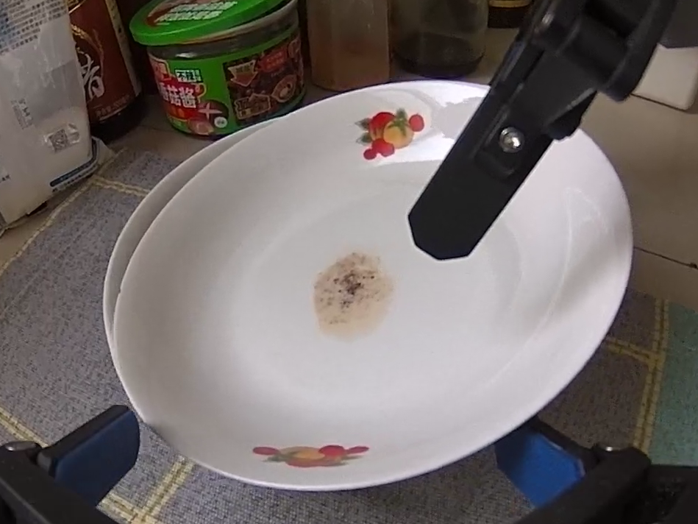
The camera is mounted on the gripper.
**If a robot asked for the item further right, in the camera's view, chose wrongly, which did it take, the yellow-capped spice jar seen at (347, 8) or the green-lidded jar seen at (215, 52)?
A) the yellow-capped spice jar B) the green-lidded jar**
B

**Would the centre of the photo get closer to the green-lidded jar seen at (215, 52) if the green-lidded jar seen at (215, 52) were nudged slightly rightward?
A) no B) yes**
B

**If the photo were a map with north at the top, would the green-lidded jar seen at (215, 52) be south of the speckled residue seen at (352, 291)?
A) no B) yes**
A

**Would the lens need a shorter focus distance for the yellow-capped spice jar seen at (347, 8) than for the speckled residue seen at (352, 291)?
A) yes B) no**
B

